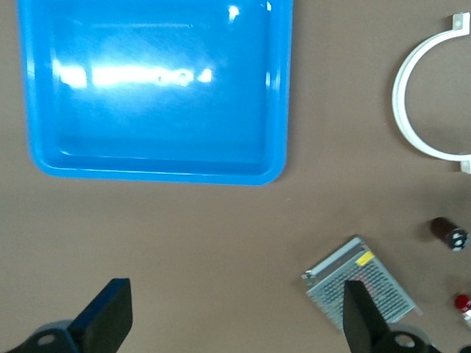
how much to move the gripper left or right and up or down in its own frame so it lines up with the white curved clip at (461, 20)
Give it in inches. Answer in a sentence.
Aligning the claw with the white curved clip at (461, 20) in the gripper's own frame takes 9.9 in right and 8.3 in up.

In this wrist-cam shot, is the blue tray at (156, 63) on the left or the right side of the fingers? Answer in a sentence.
Compared with the jaws, the blue tray at (156, 63) is off to the left.

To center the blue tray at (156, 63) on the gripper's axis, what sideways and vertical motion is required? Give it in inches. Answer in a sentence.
Aligning the claw with the blue tray at (156, 63) in the end effector's frame takes 4.9 in left and 6.5 in up.

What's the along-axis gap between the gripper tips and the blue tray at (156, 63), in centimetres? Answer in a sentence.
In the gripper's forward direction, the gap from the tips to the blue tray at (156, 63) measures 32.0 cm.

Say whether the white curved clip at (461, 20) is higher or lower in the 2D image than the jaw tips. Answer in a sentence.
In the 2D image, the white curved clip at (461, 20) appears higher than the jaw tips.

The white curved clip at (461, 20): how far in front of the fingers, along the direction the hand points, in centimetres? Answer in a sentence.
Moving straight along its axis, the tool tip reaches the level of the white curved clip at (461, 20) after 28.7 cm.

